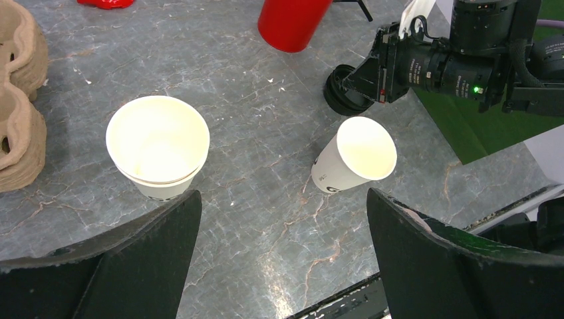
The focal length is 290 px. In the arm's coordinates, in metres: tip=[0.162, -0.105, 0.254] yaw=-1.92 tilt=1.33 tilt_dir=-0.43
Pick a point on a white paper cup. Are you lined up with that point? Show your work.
White paper cup: pixel (357, 159)
Going straight down, the gripper lands at: (218, 253)
Offset right in the picture ≈ 0.152 m
Offset up in the picture ≈ 0.111 m
Picture right, in the arm's axes = (cos(yaw), sin(yaw)) = (cos(-1.92), sin(-1.92)) = (-0.342, -0.940)
Picture up, in the arm's axes = (-sin(yaw), cos(yaw)) = (0.940, -0.342)
Move = offset right × picture right + offset up × picture up = 0.152 × (-0.342, -0.940) + 0.111 × (0.940, -0.342) = (0.052, -0.181) m
New position = tip + move = (0.162, -0.105) + (0.052, -0.181) = (0.214, -0.286) m
Distance to move = √(0.052² + (-0.181)²) = 0.188 m
Lined up (within 0.02 m)? 0.188 ≥ 0.02, so no
